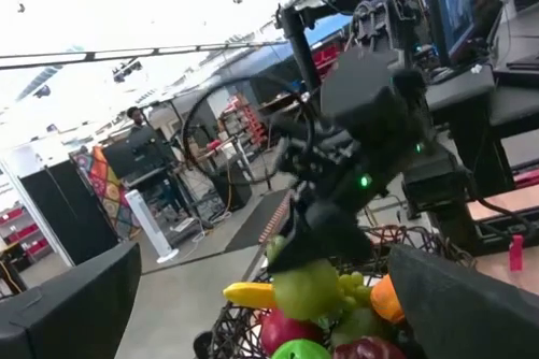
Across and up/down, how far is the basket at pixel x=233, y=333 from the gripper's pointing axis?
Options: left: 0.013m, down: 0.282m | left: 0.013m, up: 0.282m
left: 0.013m, down: 0.282m
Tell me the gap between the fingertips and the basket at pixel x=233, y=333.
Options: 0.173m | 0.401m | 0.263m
0.401m
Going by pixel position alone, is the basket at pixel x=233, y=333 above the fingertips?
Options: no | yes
no
